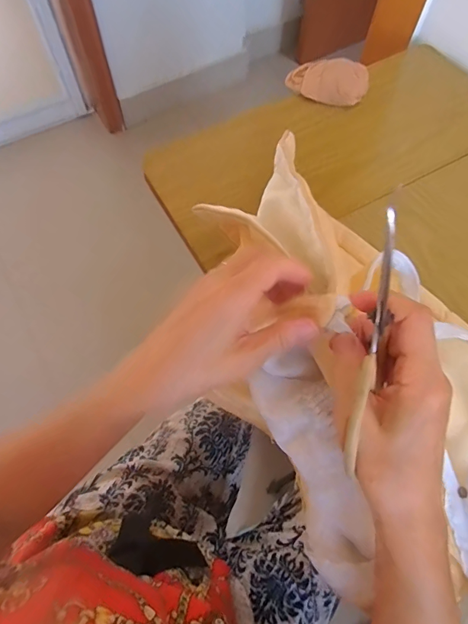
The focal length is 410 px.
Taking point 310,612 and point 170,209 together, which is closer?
point 170,209

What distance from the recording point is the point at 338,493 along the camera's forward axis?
0.909 ft

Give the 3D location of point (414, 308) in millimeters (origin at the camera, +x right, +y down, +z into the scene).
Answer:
(95, -2, 216)

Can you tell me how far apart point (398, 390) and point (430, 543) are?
7.9 cm

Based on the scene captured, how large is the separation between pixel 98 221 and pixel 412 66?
143.7 centimetres

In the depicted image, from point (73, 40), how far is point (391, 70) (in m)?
1.190

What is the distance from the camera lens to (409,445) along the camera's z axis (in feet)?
0.674

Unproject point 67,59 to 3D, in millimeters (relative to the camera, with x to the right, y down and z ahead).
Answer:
(-547, -832, 1354)

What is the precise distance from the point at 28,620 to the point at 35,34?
62.95 inches

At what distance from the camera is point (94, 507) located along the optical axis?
50.9cm

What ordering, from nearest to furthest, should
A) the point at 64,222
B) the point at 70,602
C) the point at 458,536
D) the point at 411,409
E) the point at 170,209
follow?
the point at 411,409, the point at 70,602, the point at 458,536, the point at 170,209, the point at 64,222

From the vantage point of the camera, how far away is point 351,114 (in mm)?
487

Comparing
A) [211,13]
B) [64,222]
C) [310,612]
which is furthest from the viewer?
[64,222]

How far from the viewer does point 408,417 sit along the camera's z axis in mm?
207

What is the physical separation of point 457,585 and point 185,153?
17.90 inches

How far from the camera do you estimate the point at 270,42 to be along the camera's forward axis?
1598 mm

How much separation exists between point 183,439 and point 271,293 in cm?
33.8

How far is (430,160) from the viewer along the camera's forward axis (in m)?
0.452

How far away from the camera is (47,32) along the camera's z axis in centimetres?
130.0

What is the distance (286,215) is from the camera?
1.185ft

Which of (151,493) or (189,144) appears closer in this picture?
(189,144)

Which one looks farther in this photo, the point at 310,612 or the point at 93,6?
the point at 93,6

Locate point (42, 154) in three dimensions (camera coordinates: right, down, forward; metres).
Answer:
(-0.720, -0.593, 1.544)
